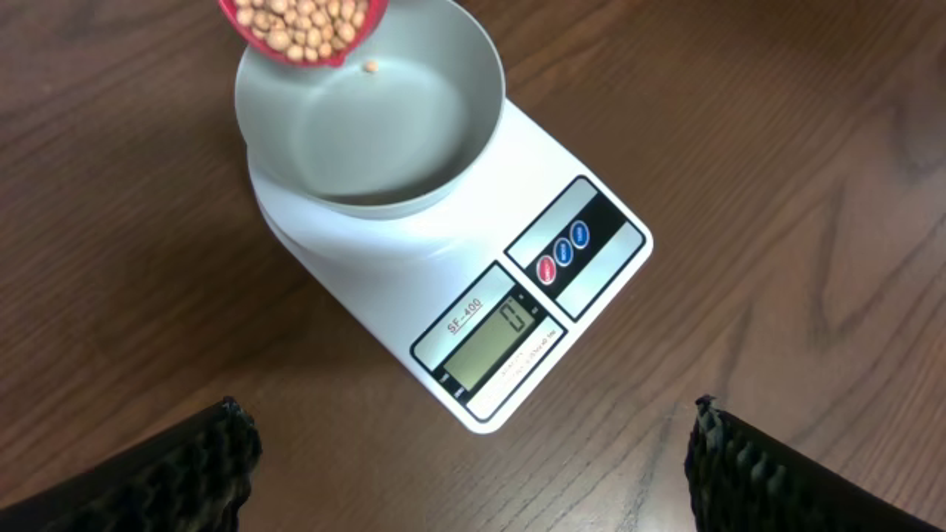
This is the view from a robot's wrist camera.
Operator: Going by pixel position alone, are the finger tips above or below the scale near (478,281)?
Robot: below
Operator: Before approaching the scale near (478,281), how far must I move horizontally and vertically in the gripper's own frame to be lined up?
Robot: right by 1 mm / down by 49 mm
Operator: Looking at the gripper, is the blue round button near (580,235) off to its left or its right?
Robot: right
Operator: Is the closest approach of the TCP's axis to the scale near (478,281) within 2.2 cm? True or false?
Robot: false
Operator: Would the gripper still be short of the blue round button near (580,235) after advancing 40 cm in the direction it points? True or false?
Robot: false
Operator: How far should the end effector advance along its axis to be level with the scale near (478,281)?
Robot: 157 mm
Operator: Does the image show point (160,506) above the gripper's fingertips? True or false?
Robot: false
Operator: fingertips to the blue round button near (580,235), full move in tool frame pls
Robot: right by 58 mm / down by 32 mm / forward by 182 mm
